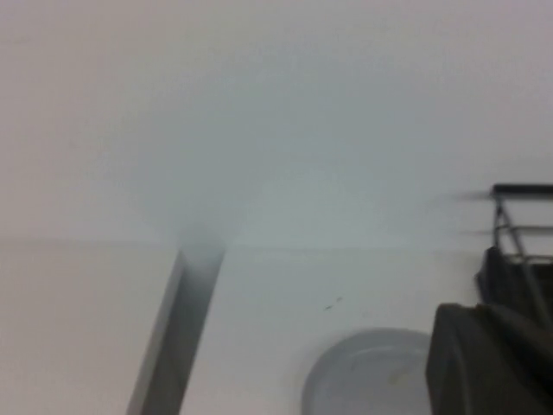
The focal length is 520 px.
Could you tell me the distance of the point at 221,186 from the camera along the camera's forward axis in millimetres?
634

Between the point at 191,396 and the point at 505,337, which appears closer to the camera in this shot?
the point at 505,337

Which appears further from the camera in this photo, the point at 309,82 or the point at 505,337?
the point at 309,82

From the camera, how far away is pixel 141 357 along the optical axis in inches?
22.26

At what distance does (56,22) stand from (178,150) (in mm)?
176

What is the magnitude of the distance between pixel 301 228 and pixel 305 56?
0.745 feet

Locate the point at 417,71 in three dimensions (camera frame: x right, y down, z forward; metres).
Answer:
(0.140, -0.144, 0.512)

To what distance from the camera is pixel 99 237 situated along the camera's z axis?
2.349ft

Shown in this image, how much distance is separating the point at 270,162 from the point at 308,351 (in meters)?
0.215

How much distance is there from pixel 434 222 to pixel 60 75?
0.453 m

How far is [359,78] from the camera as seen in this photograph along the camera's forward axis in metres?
0.524

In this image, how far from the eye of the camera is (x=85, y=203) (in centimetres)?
67.7

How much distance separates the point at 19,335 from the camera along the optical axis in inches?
23.67

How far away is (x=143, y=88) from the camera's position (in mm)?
559

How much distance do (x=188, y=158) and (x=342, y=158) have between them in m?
0.178

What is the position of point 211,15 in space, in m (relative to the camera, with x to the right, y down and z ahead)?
(-0.059, -0.194, 0.501)

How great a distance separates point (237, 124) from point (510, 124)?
28.3 cm

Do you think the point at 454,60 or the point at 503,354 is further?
the point at 454,60

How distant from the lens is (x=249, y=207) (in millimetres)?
652

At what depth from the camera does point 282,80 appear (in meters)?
0.535

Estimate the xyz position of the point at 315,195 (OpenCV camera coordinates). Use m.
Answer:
(0.051, -0.028, 0.628)
